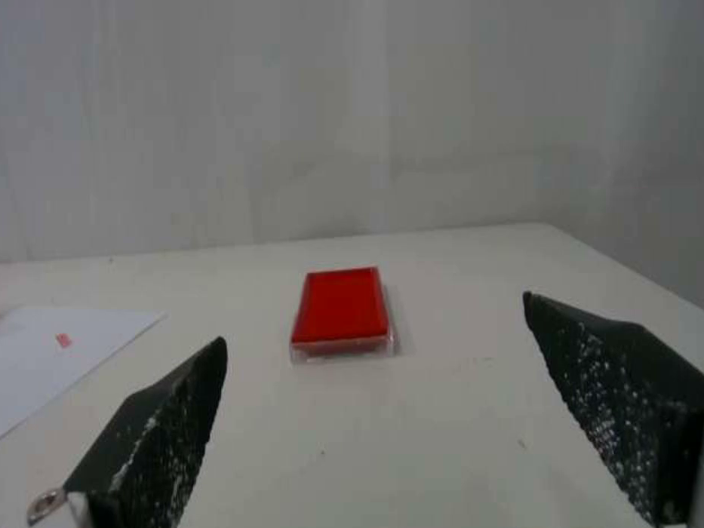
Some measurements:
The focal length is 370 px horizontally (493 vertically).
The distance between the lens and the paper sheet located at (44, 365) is 33.0 cm.
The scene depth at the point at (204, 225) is 61.3 cm.
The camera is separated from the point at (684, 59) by 53.3 cm.
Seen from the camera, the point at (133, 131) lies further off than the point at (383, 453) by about 35.4 cm.
